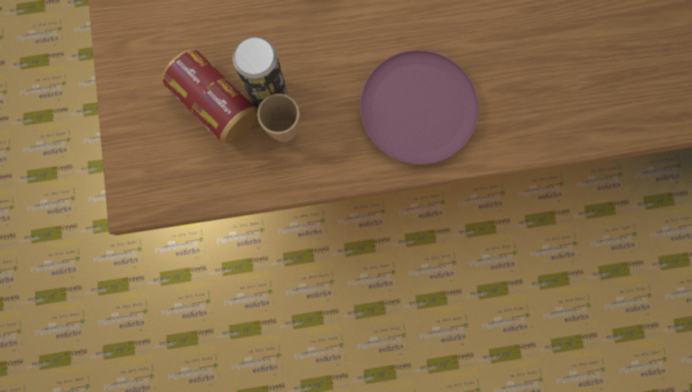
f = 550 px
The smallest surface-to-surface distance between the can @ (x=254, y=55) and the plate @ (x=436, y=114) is 0.10 m.
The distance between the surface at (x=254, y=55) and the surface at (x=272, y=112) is 0.11 m.
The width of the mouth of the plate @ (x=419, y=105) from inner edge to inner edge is 0.16 m.
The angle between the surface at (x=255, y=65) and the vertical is 90°.
